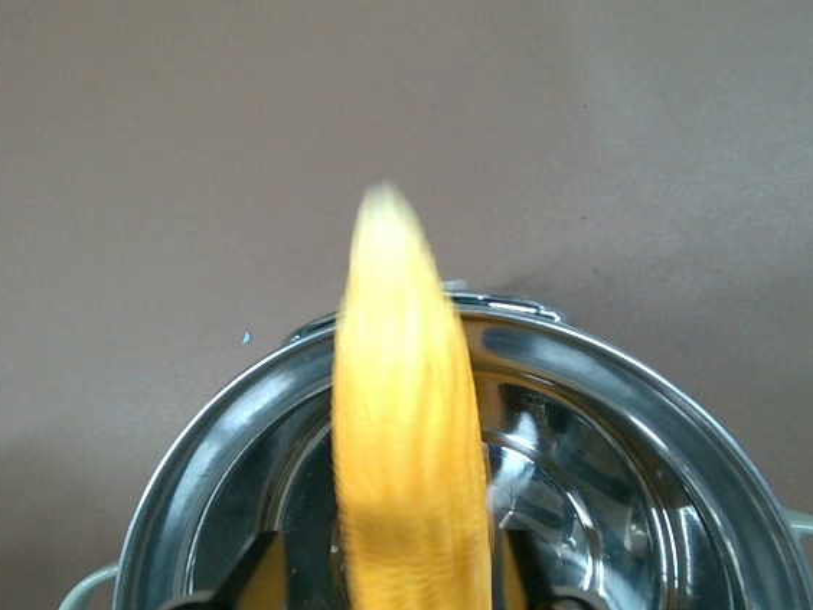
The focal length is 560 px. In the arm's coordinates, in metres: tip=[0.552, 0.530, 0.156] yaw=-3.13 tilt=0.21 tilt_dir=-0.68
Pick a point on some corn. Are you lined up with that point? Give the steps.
Corn: pixel (408, 475)
Spot straight below the gripper: (404, 537)
Gap right in the picture ≈ 0.002 m
Gap up in the picture ≈ 0.021 m
Picture right, in the arm's axes = (cos(yaw), sin(yaw)) = (cos(-3.13), sin(-3.13)) = (-1.000, -0.012)
Picture up, in the arm's axes = (-sin(yaw), cos(yaw)) = (0.012, -1.000)
Move = gap right · picture right + gap up · picture up = 0.002 · (-1.000, -0.012) + 0.021 · (0.012, -1.000) = (-0.002, -0.021) m
New position = tip + move = (0.552, 0.530) + (-0.002, -0.021) = (0.550, 0.509) m
Distance to move = √((-0.002)² + (-0.021)²) = 0.021 m
Lined up (within 0.02 m)? 0.021 ≥ 0.02, so no
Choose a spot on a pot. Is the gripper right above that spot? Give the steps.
Pot: pixel (660, 398)
Spot straight below the gripper: (404, 537)
Gap right in the picture ≈ 0.082 m
Gap up in the picture ≈ 0.043 m
Picture right, in the arm's axes = (cos(yaw), sin(yaw)) = (cos(-3.13), sin(-3.13)) = (-1.000, -0.012)
Picture up, in the arm's axes = (-sin(yaw), cos(yaw)) = (0.012, -1.000)
Move = gap right · picture right + gap up · picture up = 0.082 · (-1.000, -0.012) + 0.043 · (0.012, -1.000) = (-0.081, -0.044) m
New position = tip + move = (0.552, 0.530) + (-0.081, -0.044) = (0.471, 0.486) m
Distance to move = √((-0.081)² + (-0.044)²) = 0.092 m
Lined up (within 0.02 m)? 0.092 ≥ 0.02, so no
